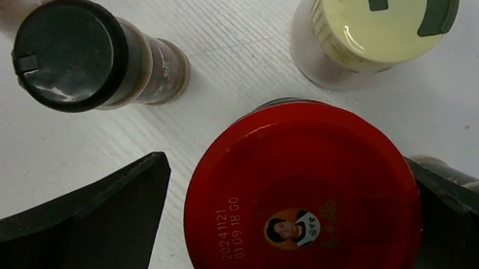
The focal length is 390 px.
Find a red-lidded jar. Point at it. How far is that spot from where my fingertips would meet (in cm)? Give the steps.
Where the fingertips would meet: pixel (273, 160), depth ~ 14.9 cm
Red-lidded jar: pixel (303, 212), depth ~ 10.2 cm
Forward = object depth - fingertip depth = 10.2 - 14.9 = -4.7 cm
Right of the fingertips ~ 0.8 cm
Down from the fingertips ~ 0.7 cm
Distance = sqrt(forward**2 + right**2 + down**2) = sqrt((-4.7)**2 + 0.8**2 + 0.7**2) = 4.8 cm
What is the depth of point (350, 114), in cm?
10.3
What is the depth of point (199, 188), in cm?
10.0
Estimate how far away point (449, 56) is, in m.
0.233
